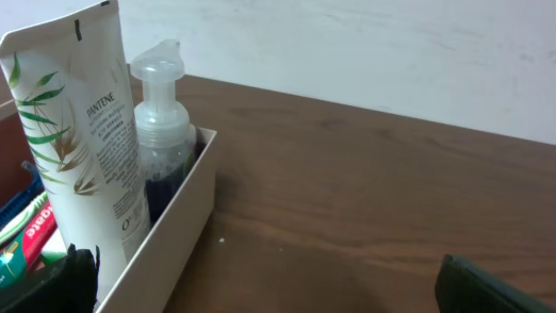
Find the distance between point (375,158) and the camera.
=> Maybe 18.6 inches.
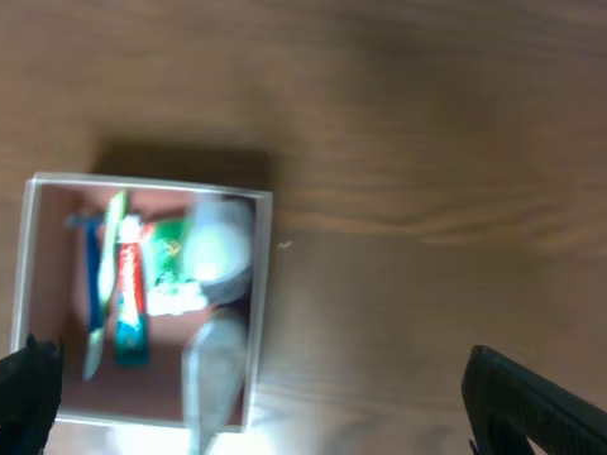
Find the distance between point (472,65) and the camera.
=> Maybe 17.0 inches.
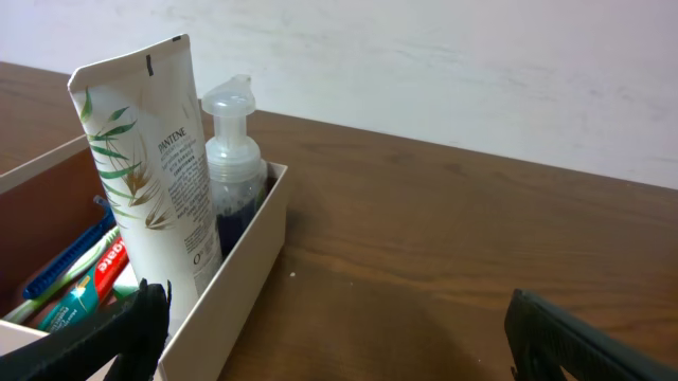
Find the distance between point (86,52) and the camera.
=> Maybe 24.7 inches.
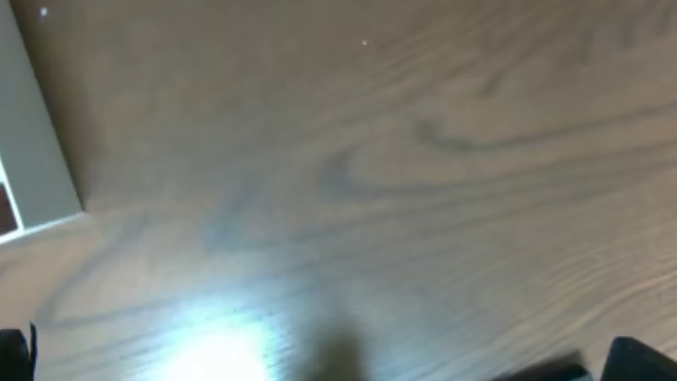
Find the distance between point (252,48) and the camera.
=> Maybe 16.3 inches.
